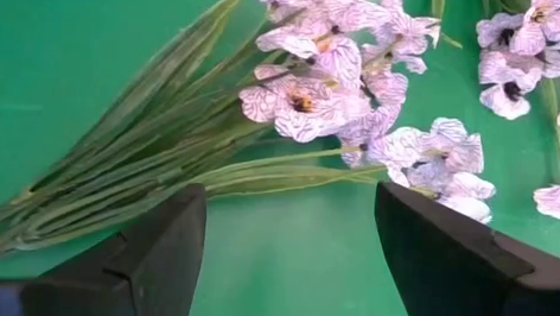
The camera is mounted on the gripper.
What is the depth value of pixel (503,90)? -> That's 215 millimetres.
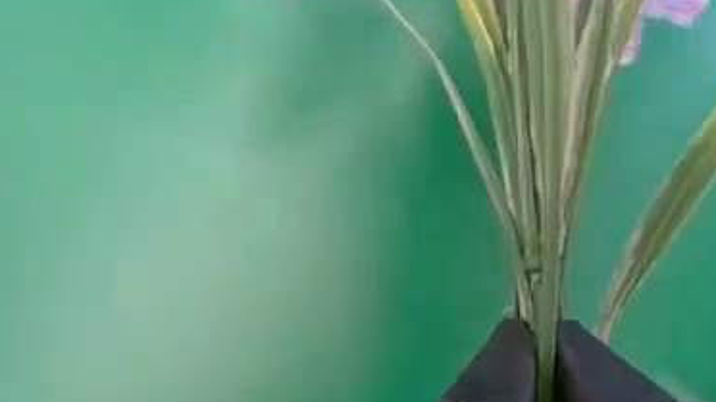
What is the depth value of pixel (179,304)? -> That's 154 millimetres.
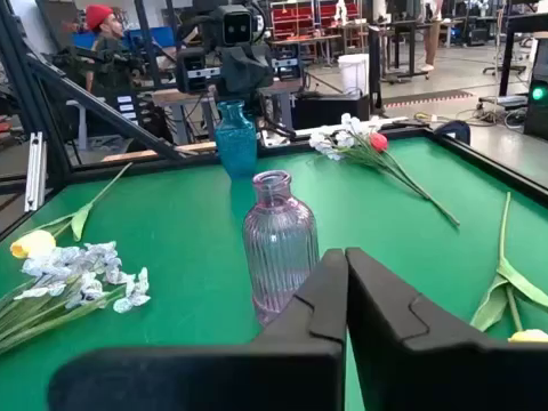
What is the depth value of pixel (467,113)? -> That's 3721 millimetres.
